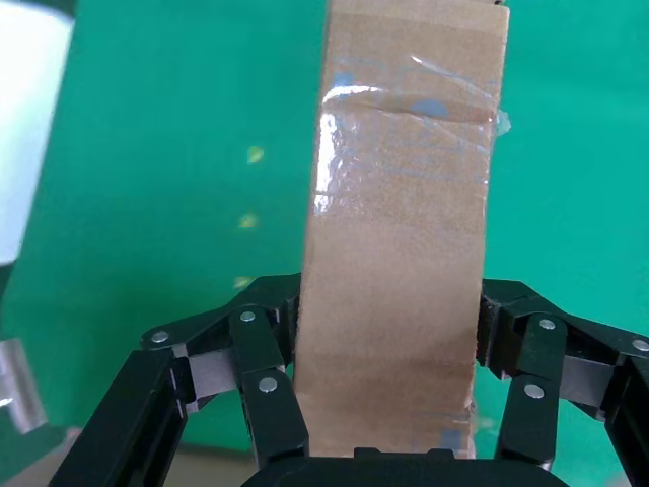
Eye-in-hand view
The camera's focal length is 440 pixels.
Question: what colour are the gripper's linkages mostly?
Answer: They're mostly black.

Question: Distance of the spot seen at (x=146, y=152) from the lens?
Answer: 41.9 centimetres

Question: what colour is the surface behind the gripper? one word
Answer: Green

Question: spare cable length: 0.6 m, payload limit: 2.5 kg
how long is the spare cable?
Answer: The spare cable is 0.6 m long.

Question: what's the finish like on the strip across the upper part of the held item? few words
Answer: shiny, clear, wrinkled tape

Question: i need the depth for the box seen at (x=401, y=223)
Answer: 12.3 centimetres

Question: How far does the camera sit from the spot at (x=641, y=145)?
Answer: 39.7 centimetres

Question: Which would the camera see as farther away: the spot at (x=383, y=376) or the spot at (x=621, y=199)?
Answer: The spot at (x=621, y=199)

